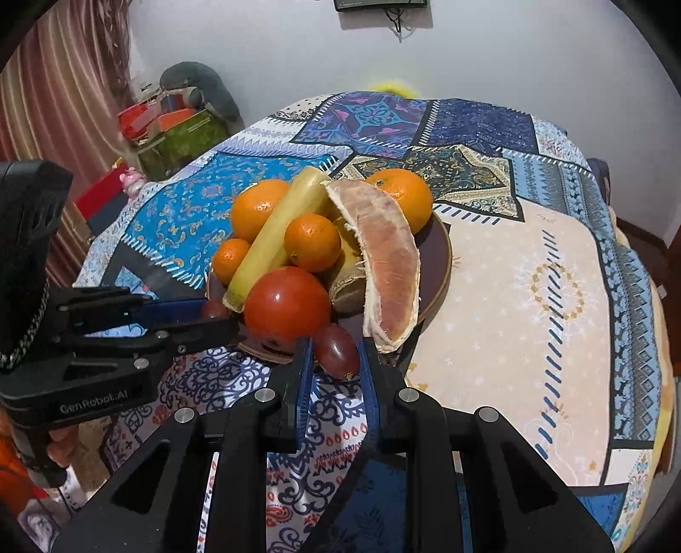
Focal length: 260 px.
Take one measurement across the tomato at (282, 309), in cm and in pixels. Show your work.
Physical size ≈ 4.8 cm
Edges: (249, 330), (322, 285)
Apparent size = √((322 − 249)² + (330 − 285)²) = 86 px
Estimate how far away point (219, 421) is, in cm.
6.7
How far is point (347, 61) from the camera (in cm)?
91.8
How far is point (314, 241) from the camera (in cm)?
13.9
